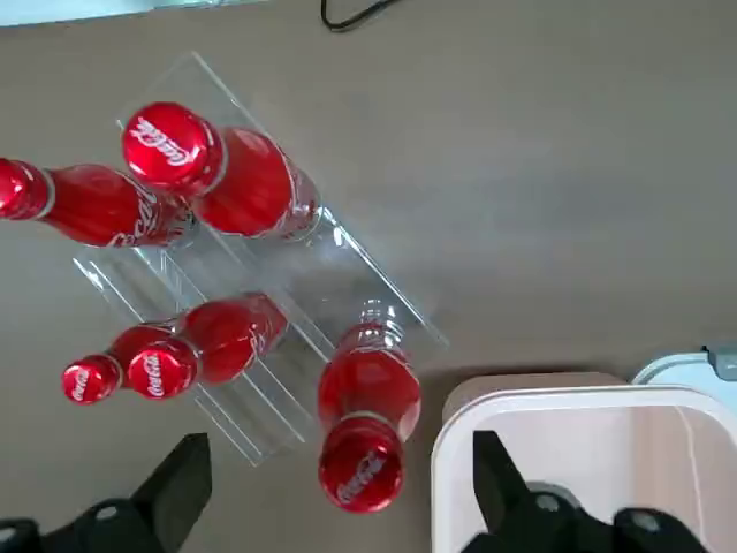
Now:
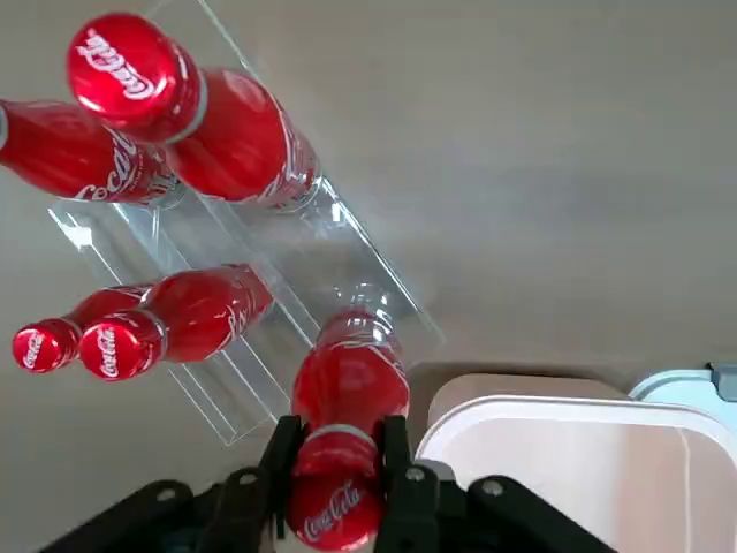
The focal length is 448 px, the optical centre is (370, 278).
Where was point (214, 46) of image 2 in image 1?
[214, 96]
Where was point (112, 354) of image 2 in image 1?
[157, 376]
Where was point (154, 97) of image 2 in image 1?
[190, 162]
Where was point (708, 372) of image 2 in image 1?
[705, 354]
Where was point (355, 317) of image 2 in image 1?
[366, 329]
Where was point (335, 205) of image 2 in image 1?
[336, 230]
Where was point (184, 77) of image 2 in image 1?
[211, 144]
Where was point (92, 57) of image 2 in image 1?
[142, 137]
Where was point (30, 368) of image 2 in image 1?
[79, 400]
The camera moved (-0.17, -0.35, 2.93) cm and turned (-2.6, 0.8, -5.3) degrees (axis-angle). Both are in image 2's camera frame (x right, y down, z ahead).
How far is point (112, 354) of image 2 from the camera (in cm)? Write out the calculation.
In image 1: (157, 376)
Lens distortion: small
Corrected for the turn = (157, 376) rotated by (2.6, -0.8, 5.3) degrees = (144, 335)
Shift in x = 144 - 112 = 32 px
Pixels from centre = 144 - 370 = -226 px
Depth = (focal length · move right - pixels from centre · move ahead) / shift = (448 · (-0.17) - (-226) · 2.93) / 32 = (-76.16 - (-662.18)) / 32 = 586.02 / 32 = 18.3 cm
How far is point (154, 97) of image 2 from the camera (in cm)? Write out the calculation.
In image 1: (190, 162)
Lens distortion: small
Corrected for the turn = (190, 162) rotated by (2.6, -0.8, 5.3) degrees = (193, 122)
Shift in x = 193 - 154 = 39 px
Pixels from centre = 193 - 370 = -177 px
Depth = (focal length · move right - pixels from centre · move ahead) / shift = (448 · (-0.17) - (-177) · 2.93) / 39 = (-76.16 - (-518.61)) / 39 = 442.45 / 39 = 11.3 cm
